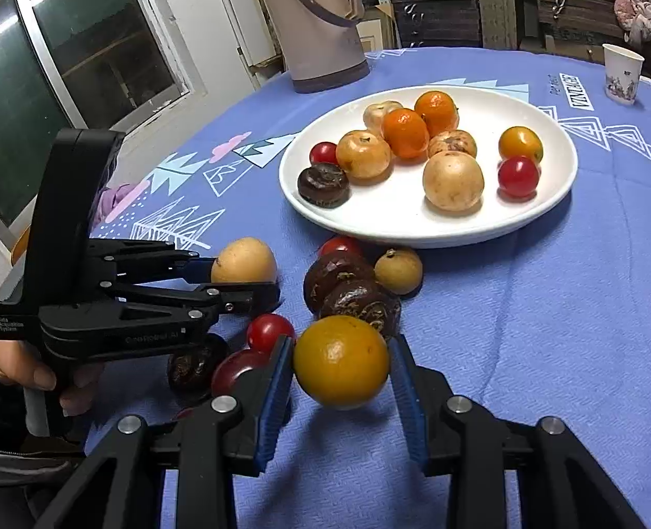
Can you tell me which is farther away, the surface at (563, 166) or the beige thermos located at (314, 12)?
beige thermos located at (314, 12)
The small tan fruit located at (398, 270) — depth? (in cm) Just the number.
17
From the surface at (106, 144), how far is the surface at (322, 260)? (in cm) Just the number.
13
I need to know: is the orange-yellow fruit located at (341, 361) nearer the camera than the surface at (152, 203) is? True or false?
True.
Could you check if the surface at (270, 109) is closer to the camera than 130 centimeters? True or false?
True.
